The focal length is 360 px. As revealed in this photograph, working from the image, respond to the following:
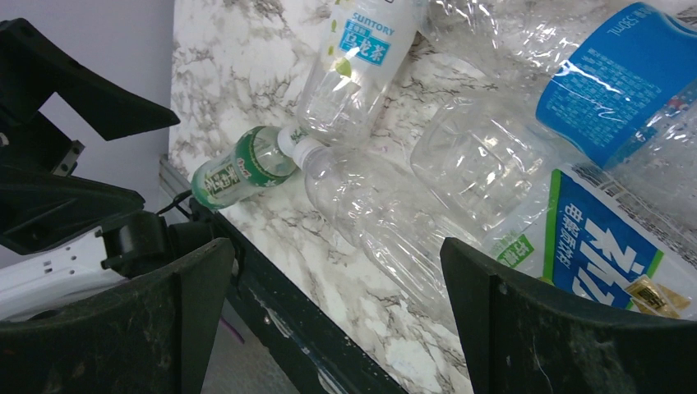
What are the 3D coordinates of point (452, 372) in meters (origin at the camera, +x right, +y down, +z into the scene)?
(0.079, 0.135, 0.277)

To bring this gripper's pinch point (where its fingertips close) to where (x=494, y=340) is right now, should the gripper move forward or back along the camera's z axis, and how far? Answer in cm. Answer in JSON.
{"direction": "back", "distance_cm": 5.2}

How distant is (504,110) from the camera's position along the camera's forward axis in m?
0.180

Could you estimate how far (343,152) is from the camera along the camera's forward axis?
328mm

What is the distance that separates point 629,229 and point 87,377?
17.9 cm

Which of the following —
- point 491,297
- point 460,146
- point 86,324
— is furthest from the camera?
point 460,146

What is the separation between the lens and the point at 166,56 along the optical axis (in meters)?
0.684

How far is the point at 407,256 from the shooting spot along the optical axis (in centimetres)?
22.1

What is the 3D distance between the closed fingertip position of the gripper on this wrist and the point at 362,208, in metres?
0.102

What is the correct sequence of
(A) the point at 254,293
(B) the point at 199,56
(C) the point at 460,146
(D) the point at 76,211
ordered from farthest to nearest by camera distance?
1. (B) the point at 199,56
2. (A) the point at 254,293
3. (D) the point at 76,211
4. (C) the point at 460,146

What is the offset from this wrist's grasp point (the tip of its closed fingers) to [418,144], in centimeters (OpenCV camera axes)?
(4.6, -5.0, 5.6)

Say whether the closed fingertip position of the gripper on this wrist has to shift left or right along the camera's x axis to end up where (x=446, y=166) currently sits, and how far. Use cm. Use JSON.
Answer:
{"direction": "right", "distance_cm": 5.8}

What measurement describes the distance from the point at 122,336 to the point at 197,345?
42 millimetres

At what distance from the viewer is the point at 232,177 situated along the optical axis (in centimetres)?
39.0

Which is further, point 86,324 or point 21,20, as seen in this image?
point 21,20

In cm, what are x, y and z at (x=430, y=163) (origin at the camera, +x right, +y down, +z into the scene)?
(4.5, -2.0, 20.1)

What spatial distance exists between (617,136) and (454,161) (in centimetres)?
7.1

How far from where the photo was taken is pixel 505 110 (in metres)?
0.180

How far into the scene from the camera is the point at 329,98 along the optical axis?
26.0cm

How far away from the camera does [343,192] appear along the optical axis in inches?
10.69

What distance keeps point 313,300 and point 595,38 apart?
13.67 inches

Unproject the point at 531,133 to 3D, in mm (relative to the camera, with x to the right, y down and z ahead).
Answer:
(87, -32, 171)

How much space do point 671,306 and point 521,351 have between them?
0.094 metres

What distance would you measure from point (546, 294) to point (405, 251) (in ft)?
0.455

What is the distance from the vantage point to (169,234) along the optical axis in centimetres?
52.0

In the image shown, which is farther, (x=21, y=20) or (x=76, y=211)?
(x=21, y=20)

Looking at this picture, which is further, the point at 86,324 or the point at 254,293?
the point at 254,293
